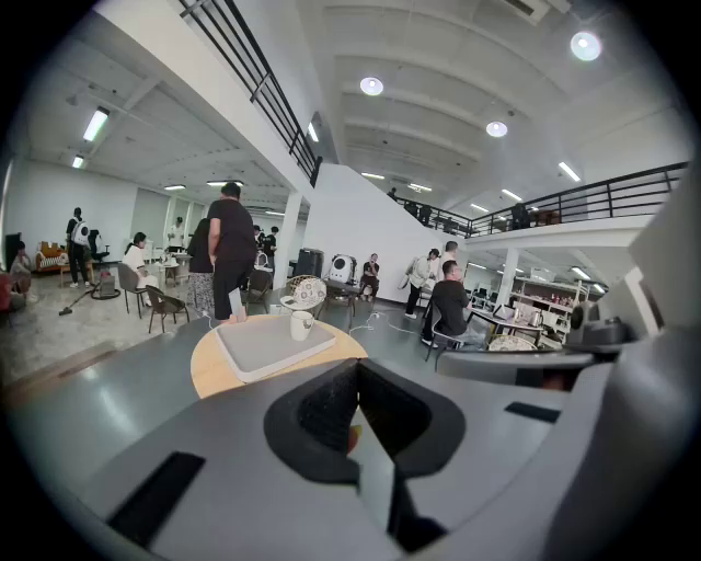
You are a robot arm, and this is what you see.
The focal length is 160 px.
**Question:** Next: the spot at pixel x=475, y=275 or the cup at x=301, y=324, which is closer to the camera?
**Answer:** The cup at x=301, y=324

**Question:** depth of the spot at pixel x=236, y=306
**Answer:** 55cm

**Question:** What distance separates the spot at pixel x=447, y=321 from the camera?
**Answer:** 177cm

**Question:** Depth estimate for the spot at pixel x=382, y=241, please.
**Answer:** 452cm

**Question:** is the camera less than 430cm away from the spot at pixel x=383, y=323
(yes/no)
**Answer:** Yes

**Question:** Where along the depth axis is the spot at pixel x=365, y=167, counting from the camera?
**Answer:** 750cm

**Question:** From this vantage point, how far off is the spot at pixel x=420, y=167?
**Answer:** 653cm

